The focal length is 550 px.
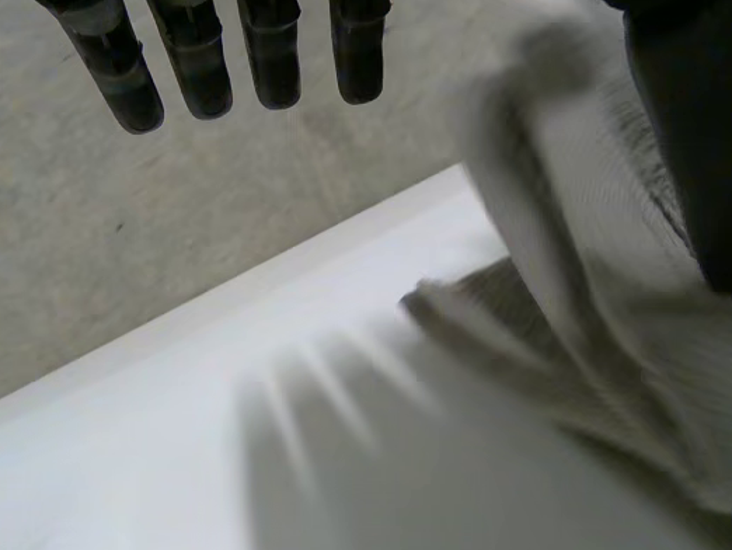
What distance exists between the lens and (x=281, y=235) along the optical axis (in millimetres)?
606

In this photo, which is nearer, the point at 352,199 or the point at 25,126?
the point at 25,126

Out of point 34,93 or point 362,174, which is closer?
point 34,93

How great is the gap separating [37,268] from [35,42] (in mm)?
213

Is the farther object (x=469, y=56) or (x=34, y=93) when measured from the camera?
(x=469, y=56)

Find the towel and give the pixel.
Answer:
(708,397)

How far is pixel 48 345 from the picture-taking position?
1.825 ft

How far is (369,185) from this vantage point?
0.627m

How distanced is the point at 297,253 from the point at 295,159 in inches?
4.20

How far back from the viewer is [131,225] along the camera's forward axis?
0.561 meters

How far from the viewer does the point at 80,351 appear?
1.850 feet

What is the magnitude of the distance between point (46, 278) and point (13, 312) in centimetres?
4.6

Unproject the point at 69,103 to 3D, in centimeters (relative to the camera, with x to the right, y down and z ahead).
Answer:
(-28.5, -16.5, 52.8)

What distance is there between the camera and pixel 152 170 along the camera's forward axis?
559 mm

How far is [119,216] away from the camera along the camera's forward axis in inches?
21.92

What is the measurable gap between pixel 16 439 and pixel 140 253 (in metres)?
0.220

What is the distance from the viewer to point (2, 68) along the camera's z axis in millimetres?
508

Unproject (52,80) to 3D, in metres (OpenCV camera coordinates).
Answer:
(-0.297, -0.184, 0.521)
